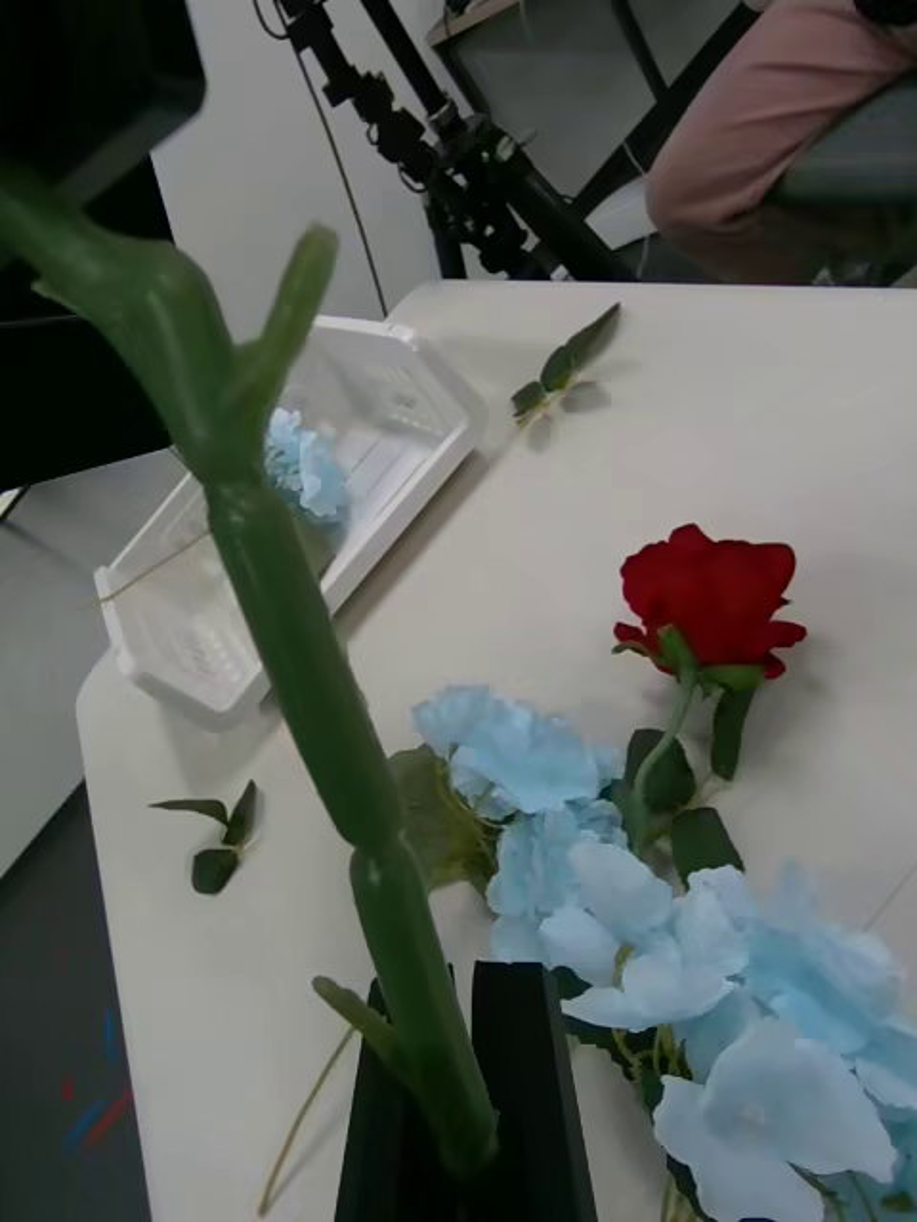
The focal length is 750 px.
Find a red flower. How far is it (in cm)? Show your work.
Location: (726, 600)
Endpoints: (623, 583), (777, 609)
Size in pixels = √((777 − 623)² + (609 − 583)²) = 156 px
True size ≈ 7.3 cm
Distance from the camera = focal length × true size ÷ size in pixels = 750 × 7.3 ÷ 156 = 35.1 cm
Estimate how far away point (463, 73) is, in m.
2.28
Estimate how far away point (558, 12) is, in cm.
196.0
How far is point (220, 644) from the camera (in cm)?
76.8
